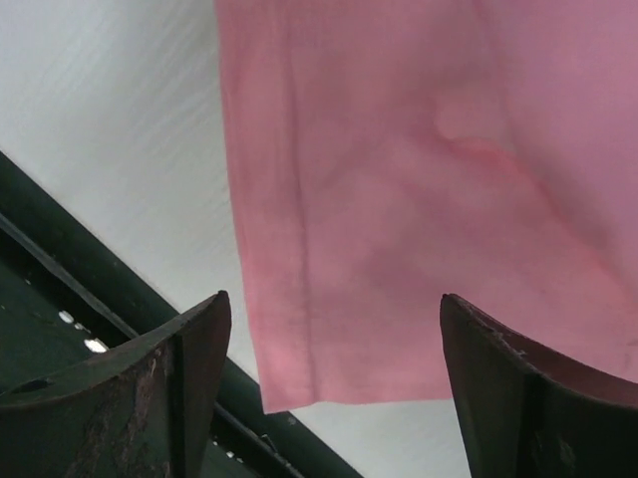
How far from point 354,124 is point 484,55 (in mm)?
50

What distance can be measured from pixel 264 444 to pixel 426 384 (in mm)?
87

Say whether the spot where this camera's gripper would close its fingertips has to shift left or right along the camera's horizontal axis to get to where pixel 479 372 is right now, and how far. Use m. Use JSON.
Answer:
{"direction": "right", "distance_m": 0.035}

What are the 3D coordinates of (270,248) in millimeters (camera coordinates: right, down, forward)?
(-20, 4, 179)

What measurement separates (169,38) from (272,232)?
0.08 m

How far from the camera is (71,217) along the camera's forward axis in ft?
0.61

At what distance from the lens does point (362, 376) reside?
194 millimetres

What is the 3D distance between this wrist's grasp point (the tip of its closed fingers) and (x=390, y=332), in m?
0.05

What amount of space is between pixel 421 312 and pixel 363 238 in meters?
0.04

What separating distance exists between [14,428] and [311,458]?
0.19 metres

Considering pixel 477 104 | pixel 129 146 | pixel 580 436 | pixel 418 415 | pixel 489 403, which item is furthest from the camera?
pixel 418 415

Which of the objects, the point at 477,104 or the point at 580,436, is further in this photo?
the point at 477,104

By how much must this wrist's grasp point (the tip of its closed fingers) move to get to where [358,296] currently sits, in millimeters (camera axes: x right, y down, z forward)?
(11, 3, 32)

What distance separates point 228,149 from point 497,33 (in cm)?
10.4

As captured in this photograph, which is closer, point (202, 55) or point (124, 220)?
point (202, 55)

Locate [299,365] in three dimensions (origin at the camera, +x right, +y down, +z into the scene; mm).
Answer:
(-9, 58, 197)

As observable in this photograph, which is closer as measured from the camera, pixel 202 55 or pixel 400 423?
pixel 202 55

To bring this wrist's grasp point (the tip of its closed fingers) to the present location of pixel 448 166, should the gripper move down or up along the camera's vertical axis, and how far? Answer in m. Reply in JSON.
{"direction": "up", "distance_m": 0.048}

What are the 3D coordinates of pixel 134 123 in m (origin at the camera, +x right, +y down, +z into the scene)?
(-0.071, -0.044, 0.170)

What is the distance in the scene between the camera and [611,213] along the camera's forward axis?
0.15 metres

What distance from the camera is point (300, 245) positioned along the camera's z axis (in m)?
0.18

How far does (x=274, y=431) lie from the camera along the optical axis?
211 millimetres

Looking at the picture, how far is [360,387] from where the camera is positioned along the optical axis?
0.643 feet

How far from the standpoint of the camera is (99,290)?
0.644 feet

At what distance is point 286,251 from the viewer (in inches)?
7.04

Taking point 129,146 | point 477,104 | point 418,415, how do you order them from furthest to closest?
point 418,415 > point 129,146 > point 477,104

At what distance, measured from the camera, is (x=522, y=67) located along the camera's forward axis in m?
0.14
